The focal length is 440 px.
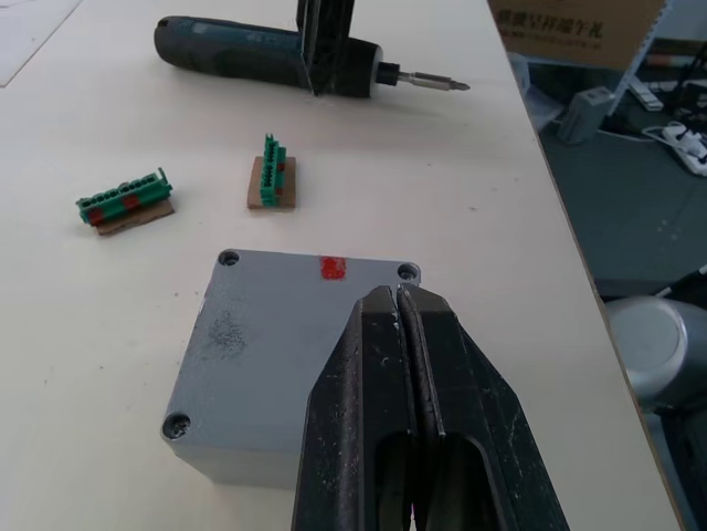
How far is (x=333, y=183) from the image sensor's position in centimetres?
27.4

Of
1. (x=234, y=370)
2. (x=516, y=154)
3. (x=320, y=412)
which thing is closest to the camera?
(x=320, y=412)

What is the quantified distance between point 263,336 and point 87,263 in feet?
0.459

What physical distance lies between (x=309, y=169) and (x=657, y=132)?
62.39 inches

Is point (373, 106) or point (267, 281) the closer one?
point (267, 281)

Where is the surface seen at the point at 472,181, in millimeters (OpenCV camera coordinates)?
(77, -53, 282)

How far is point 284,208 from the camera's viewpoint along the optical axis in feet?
0.854

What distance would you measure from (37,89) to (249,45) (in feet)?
0.555

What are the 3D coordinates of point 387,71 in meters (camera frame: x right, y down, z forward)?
(0.024, -0.139, 0.314)

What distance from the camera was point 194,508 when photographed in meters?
0.165

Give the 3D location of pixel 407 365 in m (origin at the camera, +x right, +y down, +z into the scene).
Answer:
(0.008, 0.016, 0.068)

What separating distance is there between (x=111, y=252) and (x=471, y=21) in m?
0.387

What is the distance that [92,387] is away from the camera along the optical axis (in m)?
0.191

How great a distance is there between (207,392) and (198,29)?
28.2 cm

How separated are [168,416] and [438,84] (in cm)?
28.5

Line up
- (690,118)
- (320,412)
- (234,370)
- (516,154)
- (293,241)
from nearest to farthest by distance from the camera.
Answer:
(320,412) < (234,370) < (293,241) < (516,154) < (690,118)

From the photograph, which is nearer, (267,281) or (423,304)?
(423,304)

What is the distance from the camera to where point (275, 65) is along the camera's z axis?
0.306m

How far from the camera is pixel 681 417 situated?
32.3 centimetres

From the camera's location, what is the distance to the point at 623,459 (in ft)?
0.599

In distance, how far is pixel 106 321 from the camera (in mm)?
211

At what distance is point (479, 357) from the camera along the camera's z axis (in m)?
0.070

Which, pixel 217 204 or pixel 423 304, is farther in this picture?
pixel 217 204
